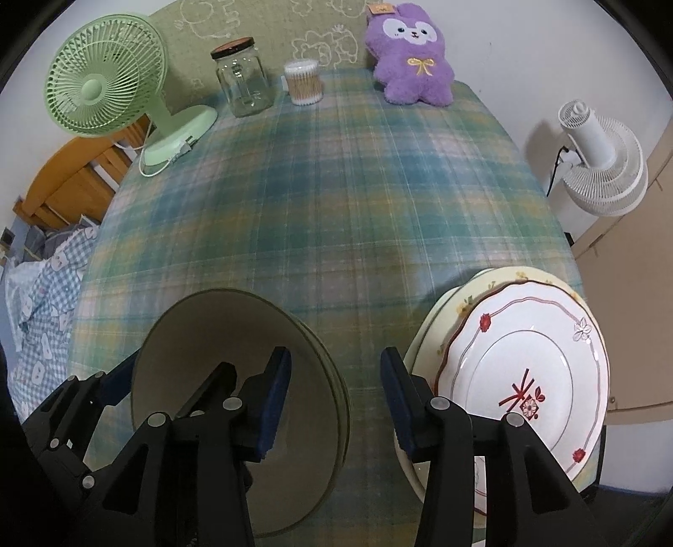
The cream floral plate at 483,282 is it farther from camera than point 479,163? No
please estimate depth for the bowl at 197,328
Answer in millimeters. 134 mm
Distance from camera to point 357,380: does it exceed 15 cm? Yes
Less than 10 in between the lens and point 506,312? Yes
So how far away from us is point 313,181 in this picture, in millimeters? 278 mm
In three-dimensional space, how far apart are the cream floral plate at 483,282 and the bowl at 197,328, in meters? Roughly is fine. 0.20 m
